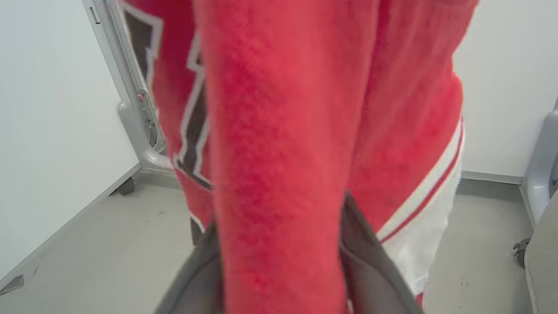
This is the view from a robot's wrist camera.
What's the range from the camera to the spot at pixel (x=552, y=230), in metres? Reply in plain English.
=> Along the camera's viewing axis, the spot at pixel (x=552, y=230) is 0.414 metres out.
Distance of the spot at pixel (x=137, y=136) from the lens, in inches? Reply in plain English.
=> Measured from the camera, the spot at pixel (x=137, y=136) is 33.4 inches away.
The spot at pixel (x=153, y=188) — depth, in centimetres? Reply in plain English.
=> In camera coordinates, the spot at pixel (x=153, y=188) has a depth of 92.9 centimetres.
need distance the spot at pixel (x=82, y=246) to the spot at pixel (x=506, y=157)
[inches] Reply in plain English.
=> The direct distance between the spot at pixel (x=82, y=246) and the spot at pixel (x=506, y=157) works out to 36.9 inches.
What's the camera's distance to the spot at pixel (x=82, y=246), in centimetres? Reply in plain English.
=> In camera coordinates, the spot at pixel (x=82, y=246) has a depth of 77.0 centimetres.
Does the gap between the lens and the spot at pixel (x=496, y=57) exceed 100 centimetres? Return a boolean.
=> false
